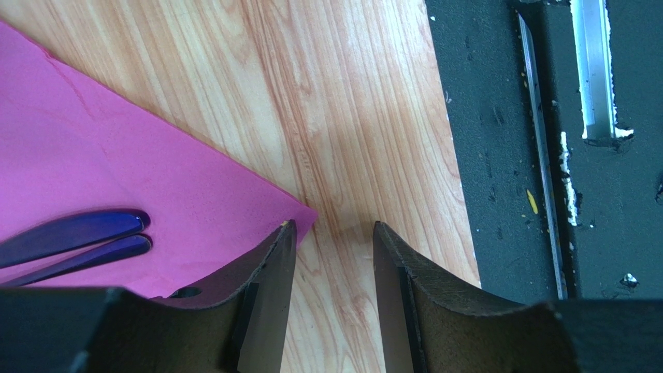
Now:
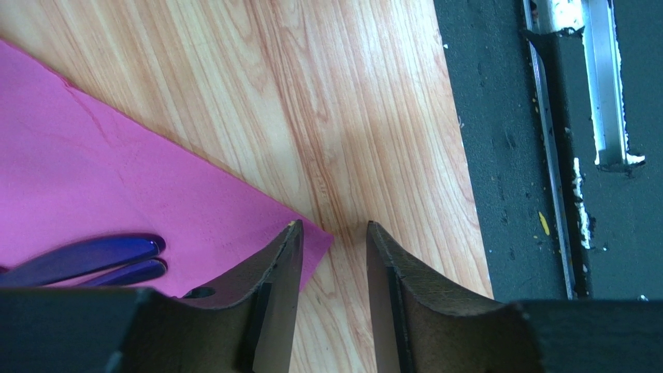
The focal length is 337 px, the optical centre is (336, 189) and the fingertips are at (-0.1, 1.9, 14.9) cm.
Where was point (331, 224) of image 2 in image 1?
[315, 200]
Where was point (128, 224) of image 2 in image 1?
[113, 199]
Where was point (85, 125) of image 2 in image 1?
[67, 97]
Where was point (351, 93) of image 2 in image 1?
[334, 65]
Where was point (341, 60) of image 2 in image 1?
[324, 30]
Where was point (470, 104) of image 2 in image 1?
[458, 79]
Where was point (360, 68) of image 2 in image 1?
[343, 39]
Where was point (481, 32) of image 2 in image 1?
[469, 4]
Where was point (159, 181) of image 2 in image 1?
[143, 155]
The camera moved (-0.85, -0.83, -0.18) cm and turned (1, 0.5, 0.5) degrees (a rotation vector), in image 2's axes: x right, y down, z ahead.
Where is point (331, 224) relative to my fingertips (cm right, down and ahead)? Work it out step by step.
Same point in image 1: (315, 200)
Lens distortion: small
With the camera's turn undone = (315, 200) rotated by (-1, -0.5, -0.5) degrees = (312, 206)
Shift in x = 312 - 331 = -19 px
Pixels from centre = 312 - 336 = -24 px
Depth = (focal length * move right - pixels from centre * move ahead) / shift = (337 * (-0.85) - (-24) * (-0.18)) / (-19) = (-286.45 - 4.32) / (-19) = -290.77 / (-19) = 15.3 cm
Right of the camera = (x - centre x) * depth / focal length = (331 - 336) * 15.3 / 337 = -0.2 cm
Down from the camera = (y - centre y) * depth / focal length = (224 - 189) * 15.3 / 337 = 1.6 cm
From the fingertips = (right, down, depth) - fingertips = (-0.2, 1.6, 15.3) - (-0.1, 1.9, 14.9) = (-0.1, -0.3, 0.4) cm
Between the fingers? yes
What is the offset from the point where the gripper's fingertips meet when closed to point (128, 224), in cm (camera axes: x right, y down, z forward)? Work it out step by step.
Same point in image 1: (113, 199)
Lens distortion: small
With the camera's turn undone = (113, 199) rotated by (-1, -0.5, -0.5) degrees = (109, 207)
Shift in x = 109 - 128 = -19 px
Pixels from centre = 109 - 336 = -227 px
Depth = (focal length * move right - pixels from centre * move ahead) / shift = (337 * (-0.85) - (-227) * (-0.18)) / (-19) = (-286.45 - 40.86) / (-19) = -327.31 / (-19) = 17.2 cm
Right of the camera = (x - centre x) * depth / focal length = (128 - 336) * 17.2 / 337 = -10.6 cm
Down from the camera = (y - centre y) * depth / focal length = (224 - 189) * 17.2 / 337 = 1.8 cm
From the fingertips = (right, down, depth) - fingertips = (-10.6, 1.8, 17.2) - (-0.1, 1.9, 14.9) = (-10.5, -0.1, 2.3) cm
Between the fingers? no
